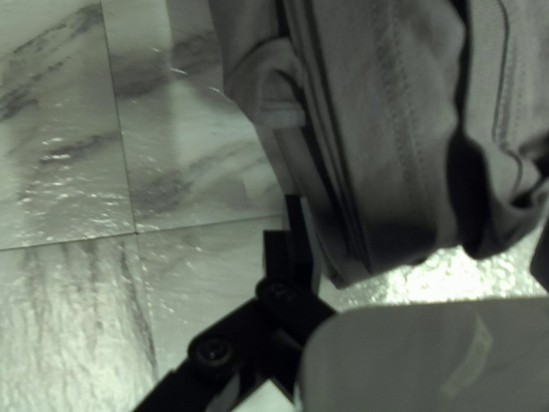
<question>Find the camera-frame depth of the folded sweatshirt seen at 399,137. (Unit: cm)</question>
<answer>14.4 cm</answer>
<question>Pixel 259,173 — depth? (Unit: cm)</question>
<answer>17.3 cm</answer>
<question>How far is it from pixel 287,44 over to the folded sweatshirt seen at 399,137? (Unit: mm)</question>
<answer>49 mm</answer>
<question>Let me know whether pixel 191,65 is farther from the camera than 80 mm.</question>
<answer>yep</answer>
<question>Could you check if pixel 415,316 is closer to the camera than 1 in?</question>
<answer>nope</answer>
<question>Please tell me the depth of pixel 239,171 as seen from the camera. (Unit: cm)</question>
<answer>17.3 cm</answer>
